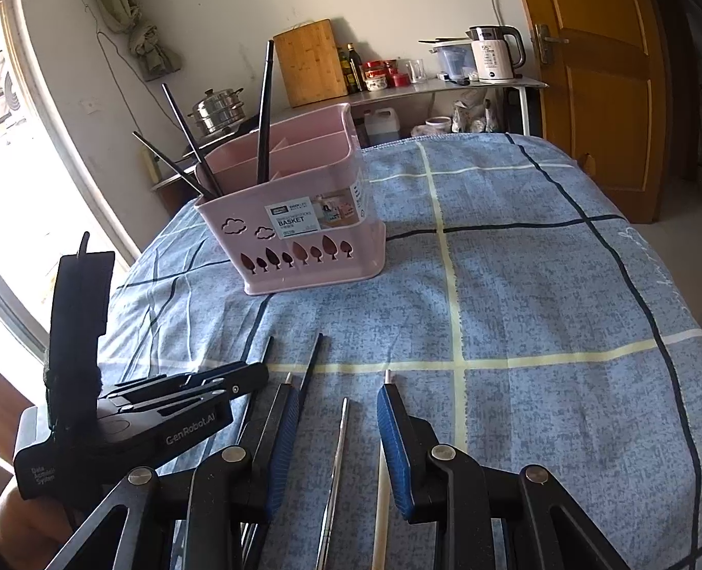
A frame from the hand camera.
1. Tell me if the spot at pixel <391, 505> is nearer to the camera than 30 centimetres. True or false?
True
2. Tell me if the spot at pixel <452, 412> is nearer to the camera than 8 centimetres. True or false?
False
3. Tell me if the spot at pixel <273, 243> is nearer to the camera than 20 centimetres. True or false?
False
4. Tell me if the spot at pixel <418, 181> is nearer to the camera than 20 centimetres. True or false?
False
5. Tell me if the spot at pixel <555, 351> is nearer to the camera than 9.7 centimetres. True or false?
False
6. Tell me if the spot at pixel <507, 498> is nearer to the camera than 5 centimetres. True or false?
False
